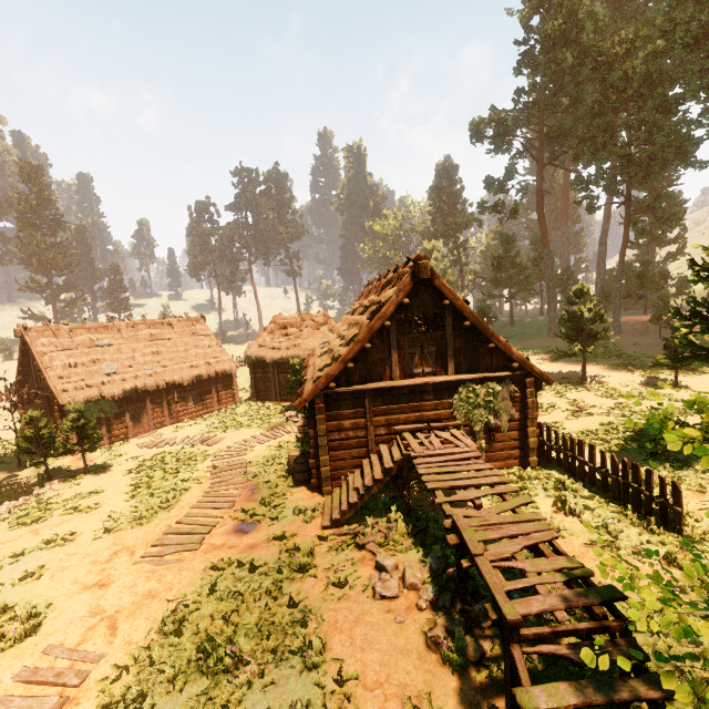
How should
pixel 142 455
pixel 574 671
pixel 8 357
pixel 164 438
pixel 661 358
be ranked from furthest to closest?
pixel 8 357 → pixel 164 438 → pixel 142 455 → pixel 661 358 → pixel 574 671

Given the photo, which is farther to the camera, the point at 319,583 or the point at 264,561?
the point at 264,561

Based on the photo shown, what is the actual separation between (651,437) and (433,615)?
38.6ft

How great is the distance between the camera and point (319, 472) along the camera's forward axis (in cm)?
1268

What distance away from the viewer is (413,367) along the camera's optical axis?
42.6 ft

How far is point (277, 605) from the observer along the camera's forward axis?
761cm

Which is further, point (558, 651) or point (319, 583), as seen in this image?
point (319, 583)

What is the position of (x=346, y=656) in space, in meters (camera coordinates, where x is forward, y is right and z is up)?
(6.27, -0.15, -5.34)

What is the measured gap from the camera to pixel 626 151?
27.2 m

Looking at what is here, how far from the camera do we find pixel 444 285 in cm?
1212

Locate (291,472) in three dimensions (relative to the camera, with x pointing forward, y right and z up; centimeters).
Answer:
(1402, -248, -467)

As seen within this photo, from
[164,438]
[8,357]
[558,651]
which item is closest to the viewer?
[558,651]

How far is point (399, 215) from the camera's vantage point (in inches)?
2549

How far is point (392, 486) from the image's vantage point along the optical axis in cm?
1273

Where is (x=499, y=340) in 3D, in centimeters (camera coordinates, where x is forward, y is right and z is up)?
(1257, 513, 49)

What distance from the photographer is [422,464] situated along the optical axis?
945cm

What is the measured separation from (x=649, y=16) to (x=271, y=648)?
6189 cm

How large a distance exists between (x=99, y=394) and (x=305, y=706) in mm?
22419

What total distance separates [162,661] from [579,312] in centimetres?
2449

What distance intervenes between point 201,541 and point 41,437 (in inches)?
500

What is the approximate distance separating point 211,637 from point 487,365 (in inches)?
443

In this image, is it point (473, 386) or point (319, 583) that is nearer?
point (319, 583)

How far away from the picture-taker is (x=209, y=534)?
10.7 m
